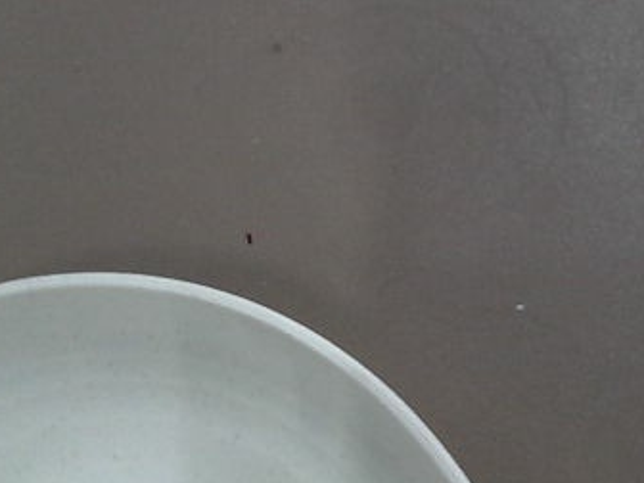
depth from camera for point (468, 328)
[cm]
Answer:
19.5 cm.
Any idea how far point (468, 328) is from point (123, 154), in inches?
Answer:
4.0 in.
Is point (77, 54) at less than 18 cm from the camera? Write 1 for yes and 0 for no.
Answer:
0
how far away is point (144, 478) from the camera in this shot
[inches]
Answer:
8.0 in.
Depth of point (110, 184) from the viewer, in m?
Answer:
0.234 m.
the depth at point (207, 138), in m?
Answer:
0.230 m.
